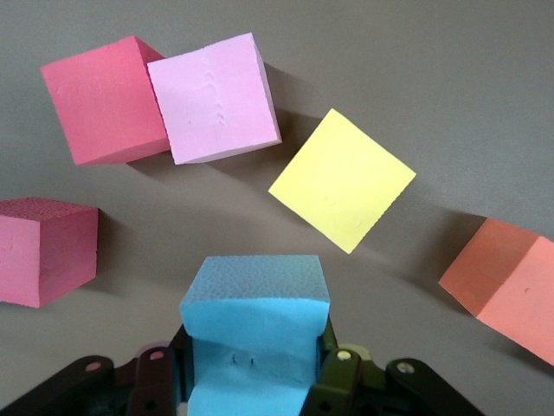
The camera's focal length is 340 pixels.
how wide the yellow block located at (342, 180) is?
61 mm.
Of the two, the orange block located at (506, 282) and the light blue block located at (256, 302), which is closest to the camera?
The light blue block.
